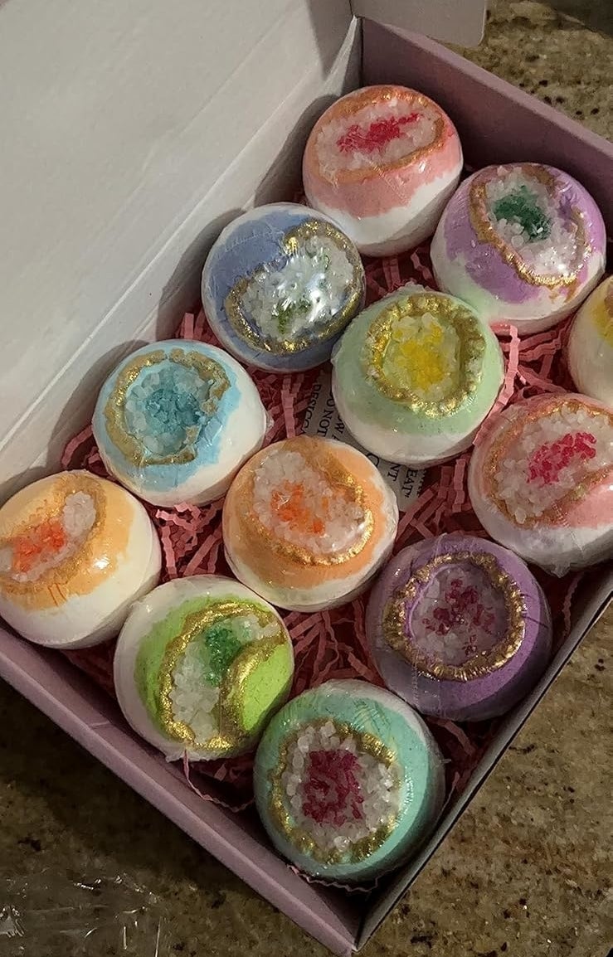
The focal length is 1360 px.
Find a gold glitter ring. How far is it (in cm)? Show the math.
Position in the image: (299, 833)
Endpoints: (315, 859), (344, 721)
Apparent size = √((344 - 315)² + (859 - 721)²) = 141 px
Real size ≈ 4.6 cm
Depth = focal length · real size / apparent size = 1360 · 4.6 / 141 = 44.4 cm
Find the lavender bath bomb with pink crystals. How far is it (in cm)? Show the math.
Position in the image: (459, 628)
Endpoints: (398, 553), (518, 701)
Apparent size = √((518 - 398)² + (701 - 553)²) = 191 px
Real size ≈ 6.3 cm
Depth = focal length · real size / apparent size = 1360 · 6.3 / 191 = 44.9 cm
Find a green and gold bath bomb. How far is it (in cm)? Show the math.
Position in the image: (202, 667)
Endpoints: (175, 759), (229, 579)
Apparent size = √((229 - 175)² + (759 - 579)²) = 188 px
Real size ≈ 6.3 cm
Depth = focal length · real size / apparent size = 1360 · 6.3 / 188 = 45.6 cm
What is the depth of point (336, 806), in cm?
43.9
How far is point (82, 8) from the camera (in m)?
0.404
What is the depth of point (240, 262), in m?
0.485
